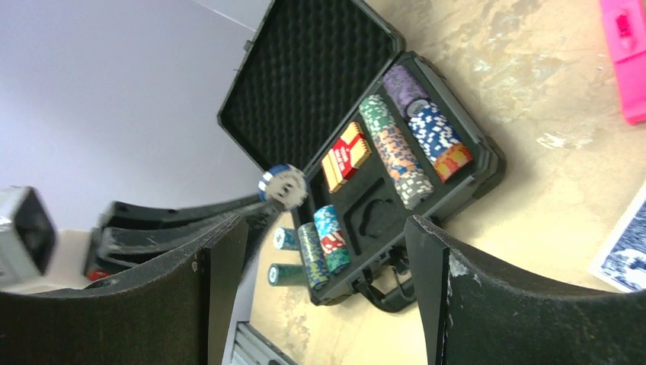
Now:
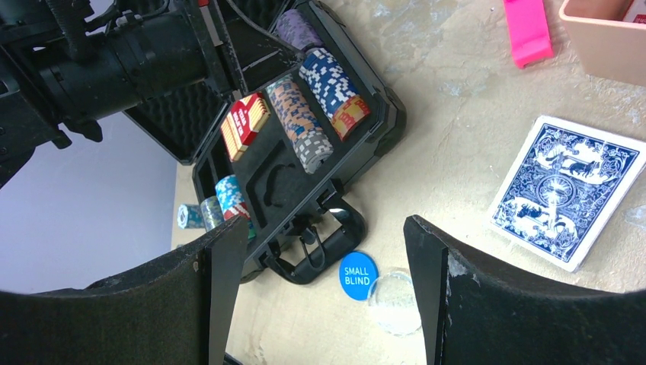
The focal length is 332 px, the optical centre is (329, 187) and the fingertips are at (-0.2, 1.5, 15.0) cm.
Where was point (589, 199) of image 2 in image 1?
out of view
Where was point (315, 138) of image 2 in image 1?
[417, 179]
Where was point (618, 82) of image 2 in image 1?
out of view
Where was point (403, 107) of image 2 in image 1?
[503, 155]
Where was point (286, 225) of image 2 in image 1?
[382, 255]
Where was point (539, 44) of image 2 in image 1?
out of view
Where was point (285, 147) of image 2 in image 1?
[384, 184]
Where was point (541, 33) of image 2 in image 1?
out of view
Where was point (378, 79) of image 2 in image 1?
[479, 129]
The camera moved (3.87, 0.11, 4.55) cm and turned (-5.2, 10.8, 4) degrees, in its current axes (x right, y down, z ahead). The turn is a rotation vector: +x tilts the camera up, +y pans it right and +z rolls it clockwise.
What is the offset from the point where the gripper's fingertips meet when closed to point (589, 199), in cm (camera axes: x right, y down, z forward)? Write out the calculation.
Same point in image 1: out of view, so can't triangulate
Depth by eye: about 20.8 cm
Right of the camera: about 16.6 cm
Down from the camera: about 0.7 cm
From the fingertips = (right, down, depth) - fingertips = (16.6, 0.7, 20.8) - (-0.2, 1.5, 15.0) = (16.8, -0.8, 5.8) cm
Between the fingers? no
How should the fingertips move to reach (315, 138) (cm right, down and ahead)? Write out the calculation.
Same point in image 1: (417, 179)
Lens distortion: small
Corrected for the turn = (417, 179) rotated by (5.2, -10.8, -4) degrees = (351, 146)
Shift in x = 351 - 315 = 36 px
Pixels from centre = 351 - 329 = 22 px
Depth = (focal length * move right - pixels from centre * move ahead) / shift = (332 * 3.87 - 22 * 4.55) / 36 = (1284.84 - 100.1) / 36 = 1184.74 / 36 = 32.9 cm
Right of the camera = (x - centre x) * depth / focal length = (315 - 329) * 32.9 / 332 = -1.4 cm
Down from the camera = (y - centre y) * depth / focal length = (138 - 187) * 32.9 / 332 = -4.9 cm
From the fingertips = (right, down, depth) - fingertips = (-1.4, -4.9, 32.9) - (-0.2, 1.5, 15.0) = (-1.2, -6.4, 17.9) cm
Between the fingers? no
